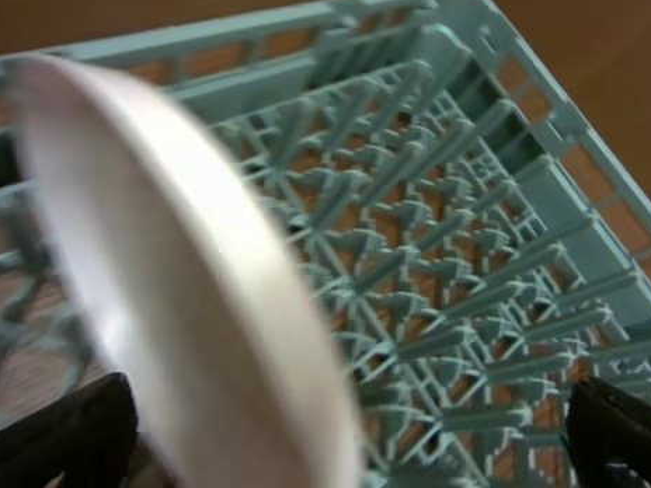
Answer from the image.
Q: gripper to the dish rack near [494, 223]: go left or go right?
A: Right
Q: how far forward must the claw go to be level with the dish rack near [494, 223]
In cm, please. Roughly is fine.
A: 29 cm
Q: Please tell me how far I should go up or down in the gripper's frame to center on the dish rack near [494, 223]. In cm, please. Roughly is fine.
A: Down: 8 cm
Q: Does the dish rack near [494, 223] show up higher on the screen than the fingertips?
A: Yes
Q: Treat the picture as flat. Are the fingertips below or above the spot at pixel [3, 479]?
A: Above
